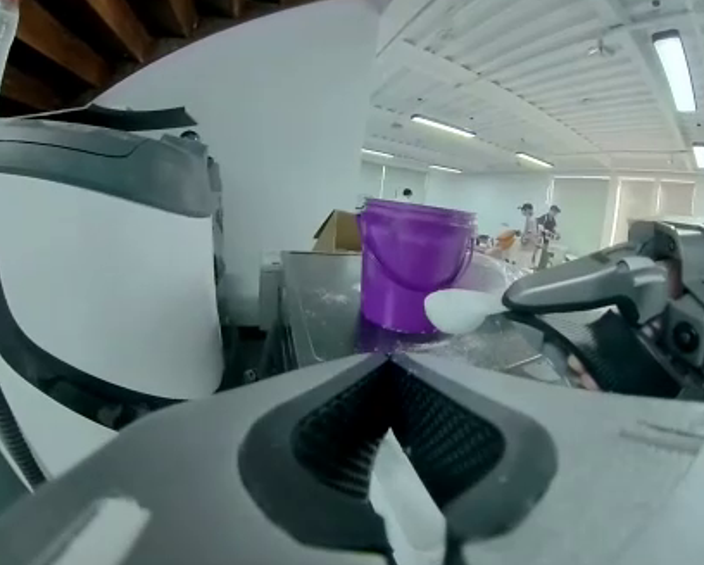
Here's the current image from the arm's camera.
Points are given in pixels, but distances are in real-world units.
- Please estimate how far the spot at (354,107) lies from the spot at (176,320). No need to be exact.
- ~1.6 meters
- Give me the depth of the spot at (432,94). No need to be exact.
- 2.7 meters.
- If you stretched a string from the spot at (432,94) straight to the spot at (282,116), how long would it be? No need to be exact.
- Roughly 2.5 meters.
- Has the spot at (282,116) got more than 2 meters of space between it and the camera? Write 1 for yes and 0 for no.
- 0
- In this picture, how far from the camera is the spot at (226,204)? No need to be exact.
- 1.4 meters from the camera.
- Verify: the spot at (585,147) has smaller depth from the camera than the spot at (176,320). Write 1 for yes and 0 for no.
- 0
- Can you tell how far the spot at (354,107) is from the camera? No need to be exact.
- Roughly 1.4 meters from the viewpoint.
